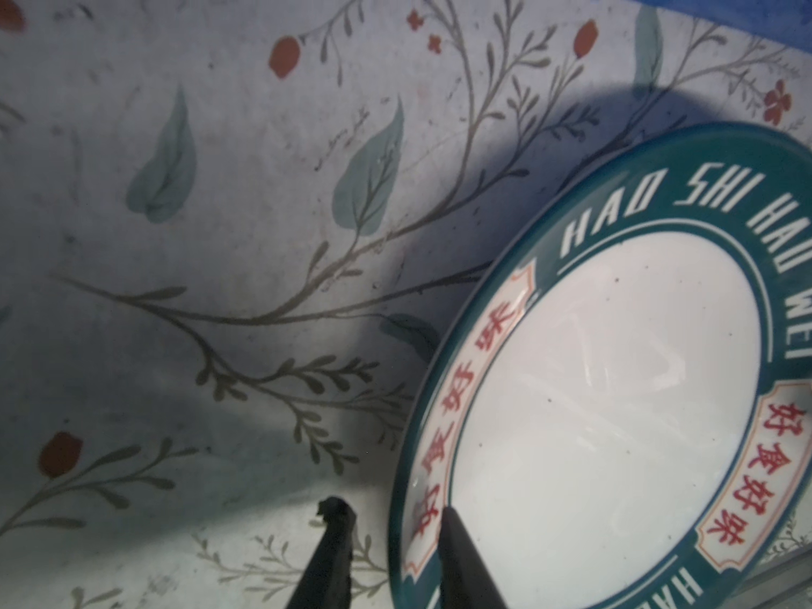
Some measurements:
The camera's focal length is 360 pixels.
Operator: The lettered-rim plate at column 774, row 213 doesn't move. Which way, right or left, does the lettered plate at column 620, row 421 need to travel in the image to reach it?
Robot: Right
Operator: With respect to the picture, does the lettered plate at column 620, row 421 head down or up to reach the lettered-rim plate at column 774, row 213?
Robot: Up
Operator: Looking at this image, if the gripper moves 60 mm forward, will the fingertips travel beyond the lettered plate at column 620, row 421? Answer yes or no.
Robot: Yes
